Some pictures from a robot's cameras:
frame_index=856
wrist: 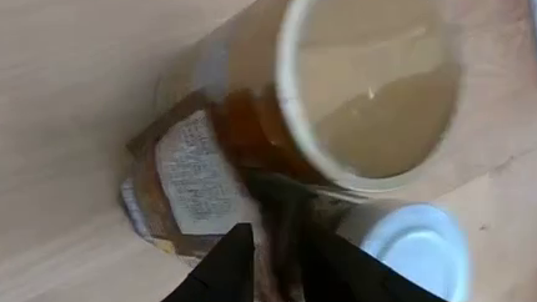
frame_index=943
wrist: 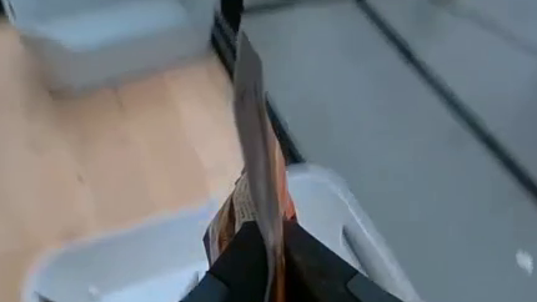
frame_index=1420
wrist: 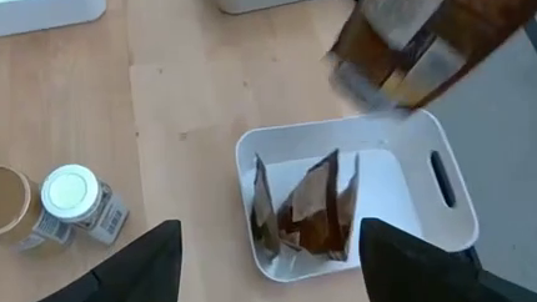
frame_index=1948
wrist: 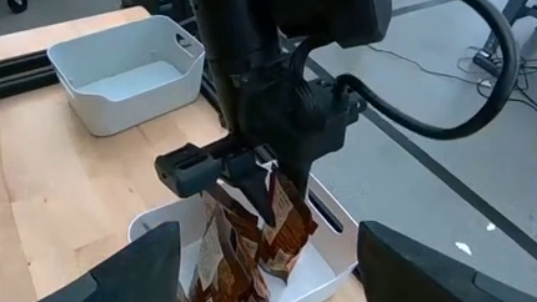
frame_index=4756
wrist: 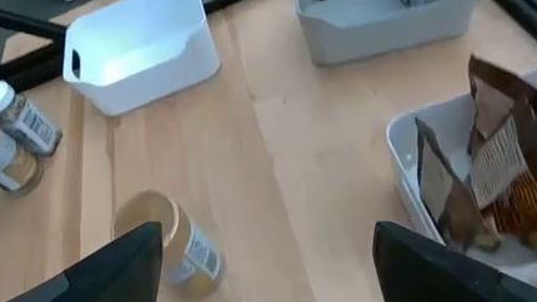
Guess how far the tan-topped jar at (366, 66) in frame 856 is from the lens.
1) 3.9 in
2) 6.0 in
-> 1
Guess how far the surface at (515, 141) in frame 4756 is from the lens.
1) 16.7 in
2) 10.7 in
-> 2
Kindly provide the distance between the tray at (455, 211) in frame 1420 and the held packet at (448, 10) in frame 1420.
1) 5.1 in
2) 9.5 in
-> 2
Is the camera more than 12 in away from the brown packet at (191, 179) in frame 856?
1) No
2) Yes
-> 1
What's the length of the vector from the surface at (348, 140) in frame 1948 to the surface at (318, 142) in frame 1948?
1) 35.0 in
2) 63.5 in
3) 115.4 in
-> 2
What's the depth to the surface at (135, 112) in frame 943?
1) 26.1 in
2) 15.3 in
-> 2
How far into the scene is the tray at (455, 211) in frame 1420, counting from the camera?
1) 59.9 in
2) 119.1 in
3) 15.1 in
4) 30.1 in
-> 3
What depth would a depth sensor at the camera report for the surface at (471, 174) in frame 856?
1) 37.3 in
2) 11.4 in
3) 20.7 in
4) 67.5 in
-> 2
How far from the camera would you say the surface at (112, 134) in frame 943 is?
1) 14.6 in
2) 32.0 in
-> 1
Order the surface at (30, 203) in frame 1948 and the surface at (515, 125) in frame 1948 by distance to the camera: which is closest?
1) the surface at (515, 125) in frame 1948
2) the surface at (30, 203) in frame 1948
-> 2
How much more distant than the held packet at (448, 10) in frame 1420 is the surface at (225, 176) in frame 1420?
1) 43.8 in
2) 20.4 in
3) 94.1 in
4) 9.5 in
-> 4
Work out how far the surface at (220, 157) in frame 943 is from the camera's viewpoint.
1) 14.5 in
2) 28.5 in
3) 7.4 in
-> 1
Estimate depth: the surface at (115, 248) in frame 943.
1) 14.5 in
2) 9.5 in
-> 2
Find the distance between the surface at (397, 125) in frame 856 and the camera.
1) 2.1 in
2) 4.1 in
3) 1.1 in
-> 2
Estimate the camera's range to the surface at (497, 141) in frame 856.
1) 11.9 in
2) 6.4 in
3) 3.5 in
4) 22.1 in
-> 1
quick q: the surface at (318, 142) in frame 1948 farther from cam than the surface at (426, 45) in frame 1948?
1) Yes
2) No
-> 2
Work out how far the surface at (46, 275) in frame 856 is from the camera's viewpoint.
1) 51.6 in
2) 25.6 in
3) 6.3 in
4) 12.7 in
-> 3
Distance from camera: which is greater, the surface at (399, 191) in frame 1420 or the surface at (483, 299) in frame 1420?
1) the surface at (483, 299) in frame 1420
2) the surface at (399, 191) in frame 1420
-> 2
